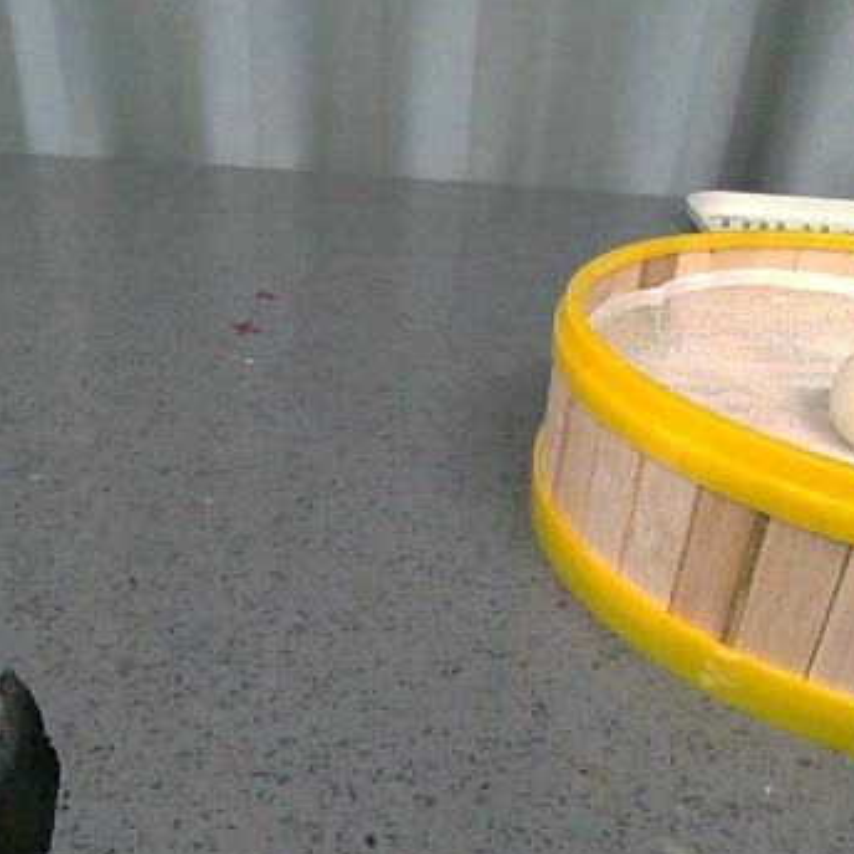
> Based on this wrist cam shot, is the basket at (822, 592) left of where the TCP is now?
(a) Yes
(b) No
b
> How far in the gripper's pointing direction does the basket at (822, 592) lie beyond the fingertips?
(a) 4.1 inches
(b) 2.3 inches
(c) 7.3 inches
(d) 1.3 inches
a
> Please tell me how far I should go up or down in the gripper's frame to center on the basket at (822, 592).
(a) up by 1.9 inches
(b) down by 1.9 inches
b
